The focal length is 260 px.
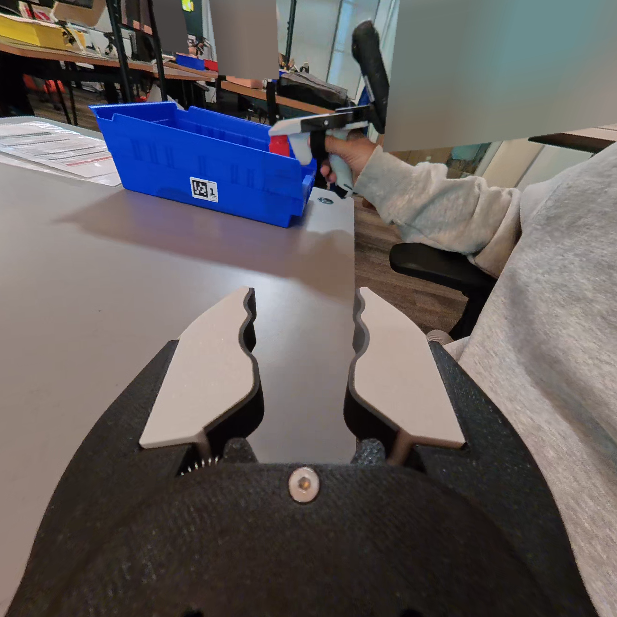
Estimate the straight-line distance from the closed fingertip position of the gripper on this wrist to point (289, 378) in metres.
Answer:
0.10

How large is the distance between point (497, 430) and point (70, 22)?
3020mm

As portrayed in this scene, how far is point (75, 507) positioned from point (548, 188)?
0.42 meters

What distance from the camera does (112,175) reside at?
43.1 centimetres

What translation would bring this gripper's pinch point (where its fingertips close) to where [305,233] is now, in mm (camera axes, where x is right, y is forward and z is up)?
(-3, 273, 112)

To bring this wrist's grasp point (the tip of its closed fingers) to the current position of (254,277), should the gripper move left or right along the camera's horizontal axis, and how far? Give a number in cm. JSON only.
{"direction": "left", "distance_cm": 6.2}

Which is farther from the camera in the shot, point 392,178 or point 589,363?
point 392,178

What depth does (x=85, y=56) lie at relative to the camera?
1726 mm

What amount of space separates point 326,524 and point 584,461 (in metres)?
0.19

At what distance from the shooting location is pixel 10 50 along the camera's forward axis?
134.9 cm

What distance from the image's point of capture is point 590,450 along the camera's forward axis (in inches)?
5.83

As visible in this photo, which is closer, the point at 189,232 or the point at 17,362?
the point at 17,362

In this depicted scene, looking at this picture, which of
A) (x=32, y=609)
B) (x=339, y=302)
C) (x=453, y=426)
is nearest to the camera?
(x=32, y=609)

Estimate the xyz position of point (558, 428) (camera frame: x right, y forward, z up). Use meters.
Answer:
(0.158, 0.163, -0.076)

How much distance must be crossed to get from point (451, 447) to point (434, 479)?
1.3 centimetres

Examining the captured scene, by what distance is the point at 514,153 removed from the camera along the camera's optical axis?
2717 millimetres

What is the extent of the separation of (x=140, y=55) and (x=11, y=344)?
477.2 cm

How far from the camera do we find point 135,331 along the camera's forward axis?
8.51 inches

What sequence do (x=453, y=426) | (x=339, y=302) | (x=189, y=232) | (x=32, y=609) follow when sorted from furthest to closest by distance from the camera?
1. (x=189, y=232)
2. (x=339, y=302)
3. (x=453, y=426)
4. (x=32, y=609)

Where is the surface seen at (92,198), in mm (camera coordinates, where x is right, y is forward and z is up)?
(-303, 363, 154)

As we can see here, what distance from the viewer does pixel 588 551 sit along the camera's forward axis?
12.8 cm

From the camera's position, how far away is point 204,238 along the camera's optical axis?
1.130 feet

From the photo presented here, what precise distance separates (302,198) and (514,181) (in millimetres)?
3294

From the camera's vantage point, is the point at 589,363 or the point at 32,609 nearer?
the point at 32,609

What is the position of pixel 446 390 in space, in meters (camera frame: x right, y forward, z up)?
(0.039, 0.073, -0.023)

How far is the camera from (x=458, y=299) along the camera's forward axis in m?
1.79

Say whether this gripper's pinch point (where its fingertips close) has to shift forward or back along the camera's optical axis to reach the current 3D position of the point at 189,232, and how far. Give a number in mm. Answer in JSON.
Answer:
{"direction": "forward", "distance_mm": 203}
